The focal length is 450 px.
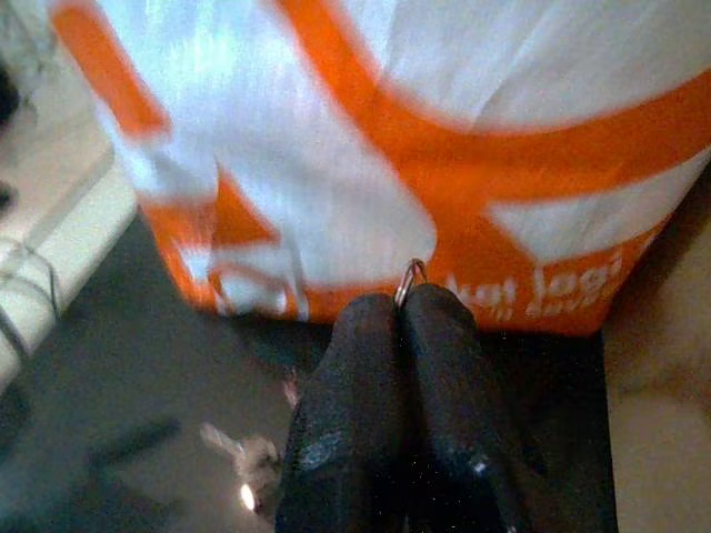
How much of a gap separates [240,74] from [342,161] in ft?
0.145

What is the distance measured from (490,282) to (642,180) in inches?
2.76

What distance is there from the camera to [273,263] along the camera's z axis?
0.221 meters

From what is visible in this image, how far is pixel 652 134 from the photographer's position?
0.132 m

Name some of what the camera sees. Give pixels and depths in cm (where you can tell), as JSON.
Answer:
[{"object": "small metal ring", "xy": [410, 271]}, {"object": "pale key", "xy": [239, 450], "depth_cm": 24.4}]

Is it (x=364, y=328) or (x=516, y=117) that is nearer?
(x=364, y=328)

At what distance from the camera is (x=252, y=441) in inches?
9.66

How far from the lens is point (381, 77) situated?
133 millimetres

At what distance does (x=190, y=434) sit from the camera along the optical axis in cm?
25.3

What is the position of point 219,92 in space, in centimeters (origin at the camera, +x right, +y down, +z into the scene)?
(-4.8, -5.9, 15.7)

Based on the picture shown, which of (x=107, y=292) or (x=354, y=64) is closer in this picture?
(x=354, y=64)

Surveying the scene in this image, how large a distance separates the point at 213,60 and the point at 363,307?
109mm

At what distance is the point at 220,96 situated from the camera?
0.157 m

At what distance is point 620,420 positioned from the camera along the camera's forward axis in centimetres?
21.0

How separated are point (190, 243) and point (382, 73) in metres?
0.146

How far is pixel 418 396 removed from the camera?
64 millimetres

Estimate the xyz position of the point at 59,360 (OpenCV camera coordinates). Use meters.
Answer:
(-0.195, 0.065, 0.295)

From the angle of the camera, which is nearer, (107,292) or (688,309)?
(688,309)
